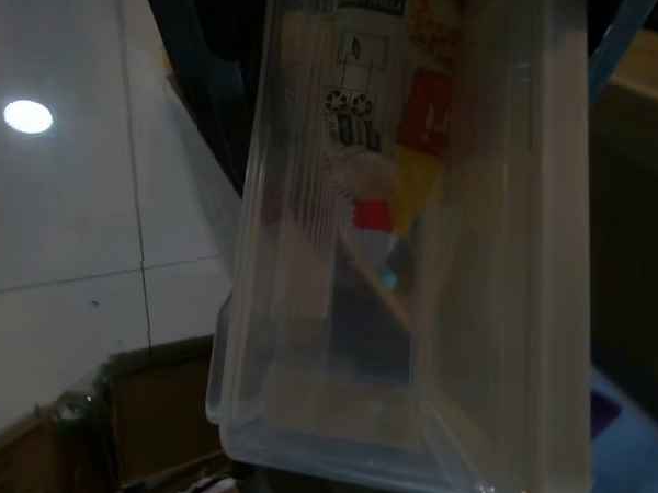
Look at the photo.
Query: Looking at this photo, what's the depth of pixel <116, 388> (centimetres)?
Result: 102.2 cm.
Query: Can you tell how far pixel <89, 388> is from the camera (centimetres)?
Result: I'd say 105.7 cm.
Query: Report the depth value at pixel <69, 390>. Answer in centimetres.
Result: 102.9 cm, roughly.
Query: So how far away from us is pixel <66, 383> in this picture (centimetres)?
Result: It's roughly 101.4 cm from the lens.
